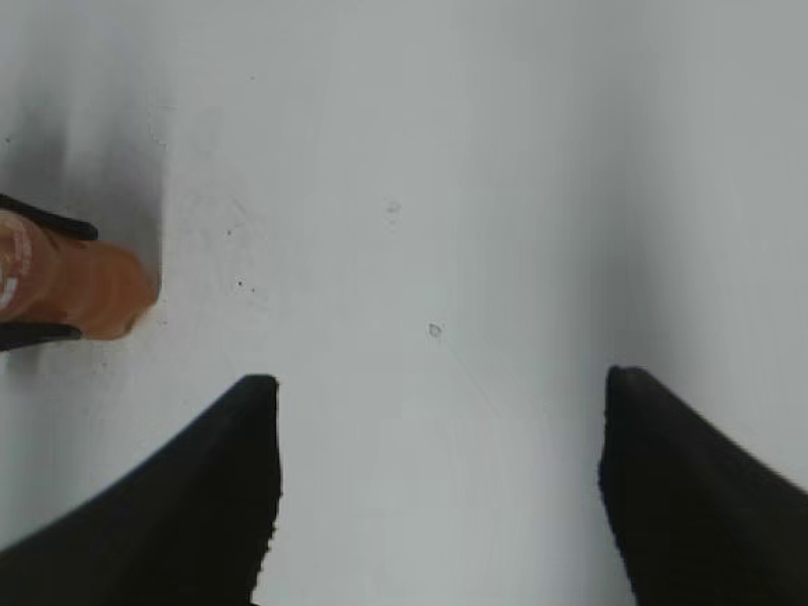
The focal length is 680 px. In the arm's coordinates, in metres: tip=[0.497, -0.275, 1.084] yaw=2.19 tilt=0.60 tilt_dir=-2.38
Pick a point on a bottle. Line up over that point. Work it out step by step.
Bottle: pixel (85, 285)
Where the gripper would land: (485, 402)
Gap right in the picture ≈ -0.217 m
Gap up in the picture ≈ 0.068 m
Picture right, in the arm's axes = (cos(yaw), sin(yaw)) = (cos(2.19), sin(2.19)) = (-0.580, 0.814)
Picture up, in the arm's axes = (-sin(yaw), cos(yaw)) = (-0.814, -0.580)
Move = gap right · picture right + gap up · picture up = -0.217 · (-0.580, 0.814) + 0.068 · (-0.814, -0.580) = (0.071, -0.216) m
Goal = tip + move = (0.497, -0.275) + (0.071, -0.216) = (0.568, -0.491) m
Length of the move = √(0.071² + (-0.216)²) = 0.227 m
Already lined up (within 0.02 m)? 0.227 ≥ 0.02, so no
